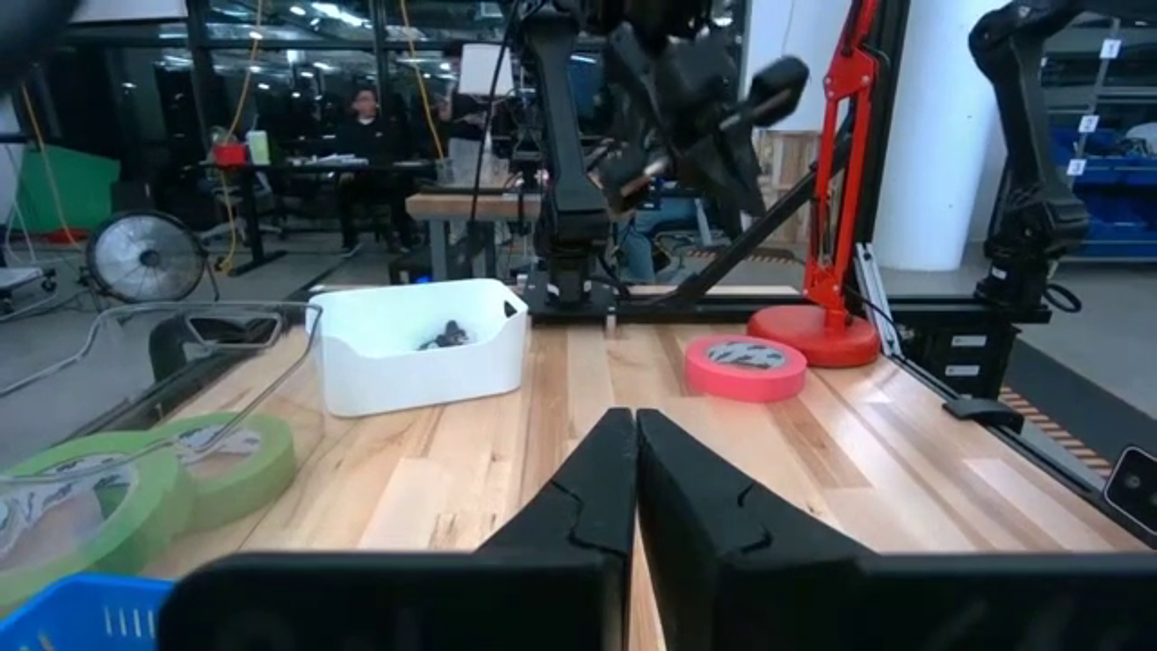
**Question:** If the camera pans right, does the green open-centred tape roll @ [141, 518] leave the frame earlier or later than whatever is at the centre right now?
(A) later
(B) earlier
**Answer:** (B)

**Question:** Would a hand coming straight in from the right edge of the frame pass the green open-centred tape roll @ [141, 518]'s horizontal position before reaching the pink roll @ [749, 369]'s?
(A) yes
(B) no
**Answer:** (B)

**Question:** Towing the pink roll @ [749, 369] and the green open-centred tape roll @ [141, 518] away from the lens together, is the green open-centred tape roll @ [141, 518] the trailing one?
(A) yes
(B) no
**Answer:** (A)

